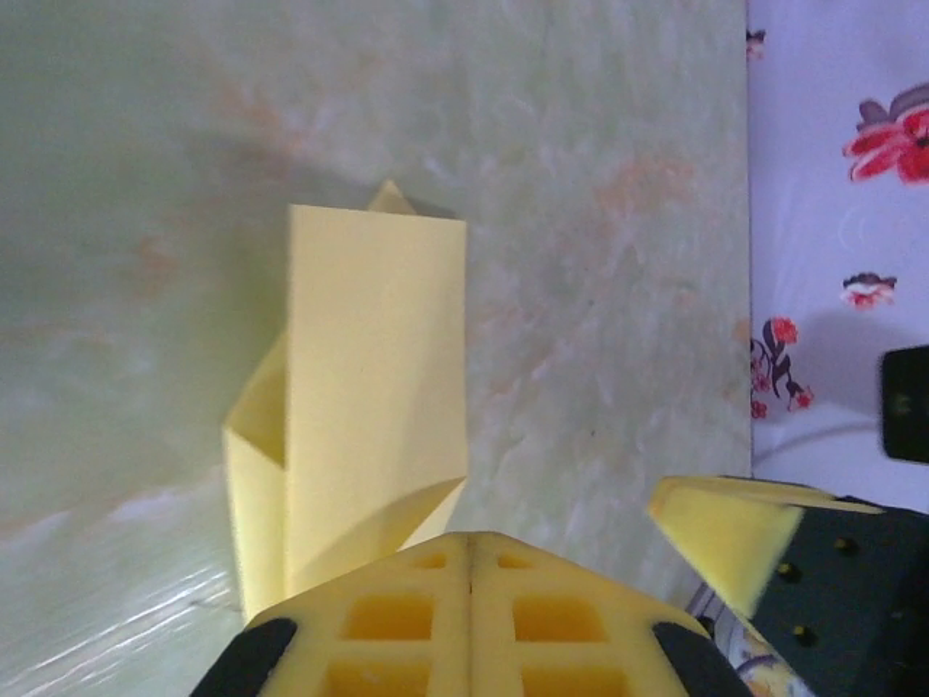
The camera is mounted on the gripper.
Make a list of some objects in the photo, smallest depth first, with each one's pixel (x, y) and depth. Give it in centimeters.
- folded yellow paper: [347, 445], 16.8 cm
- white floral cloth: [839, 92], 52.7 cm

